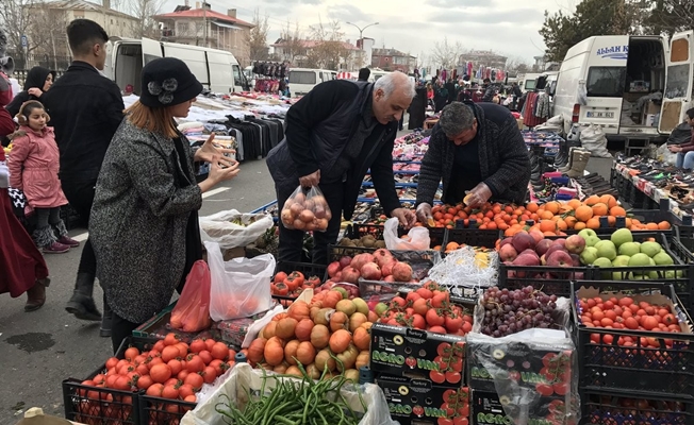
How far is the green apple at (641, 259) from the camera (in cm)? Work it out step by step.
Opposite edges: (628, 261), (652, 261)
True size ≈ 12.7 cm
Size in pixels = 652 - 628 = 24 px
Focal length ≈ 550 px
Distance from the camera = focal length · true size / size in pixels = 550 · 12.7 / 24 = 291.0 cm
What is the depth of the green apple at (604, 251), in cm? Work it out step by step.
Opposite edges: (597, 250), (616, 250)
True size ≈ 11.4 cm
Size in pixels = 616 - 597 = 19 px
Distance from the camera = focal length · true size / size in pixels = 550 · 11.4 / 19 = 330.0 cm
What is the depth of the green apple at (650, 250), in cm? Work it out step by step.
Opposite edges: (640, 248), (661, 248)
True size ≈ 12.3 cm
Size in pixels = 661 - 640 = 21 px
Distance from the camera = focal length · true size / size in pixels = 550 · 12.3 / 21 = 322.1 cm
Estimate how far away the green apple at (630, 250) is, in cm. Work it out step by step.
Opposite edges: (618, 249), (640, 249)
True size ≈ 12.5 cm
Size in pixels = 640 - 618 = 22 px
Distance from the camera = focal length · true size / size in pixels = 550 · 12.5 / 22 = 312.5 cm
